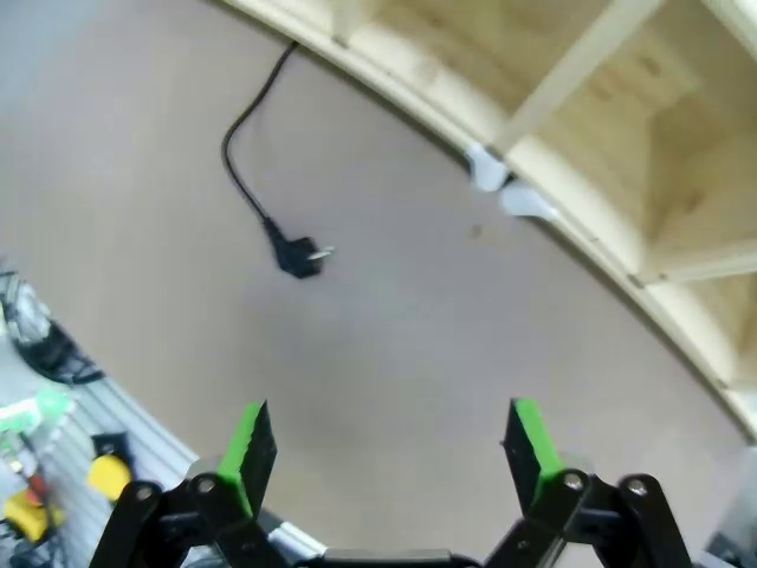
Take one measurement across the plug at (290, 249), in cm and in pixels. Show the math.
Actual size: about 3.1 cm
Edge pixels: (281, 269), (296, 239)
Size in the image = sqrt((296 - 281)^2 + (269 - 239)^2) = 34 px
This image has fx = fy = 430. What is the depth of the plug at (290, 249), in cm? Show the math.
Depth = focal length * actual size / size in the image = 430 * 3.1 / 34 = 39.2 cm
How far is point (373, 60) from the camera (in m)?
0.365
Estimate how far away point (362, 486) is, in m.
0.399
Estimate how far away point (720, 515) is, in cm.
44.0
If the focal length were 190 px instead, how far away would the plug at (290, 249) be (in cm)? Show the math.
Depth = focal length * actual size / size in the image = 190 * 3.1 / 34 = 17.3 cm
